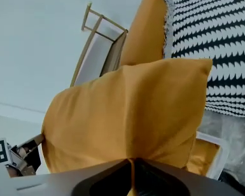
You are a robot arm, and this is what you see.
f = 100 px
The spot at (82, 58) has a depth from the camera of 58.7 cm.
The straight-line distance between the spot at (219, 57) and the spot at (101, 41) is 98.5 cm.
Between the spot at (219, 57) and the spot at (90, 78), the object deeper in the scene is the spot at (90, 78).
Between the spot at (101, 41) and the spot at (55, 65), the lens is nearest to the spot at (55, 65).
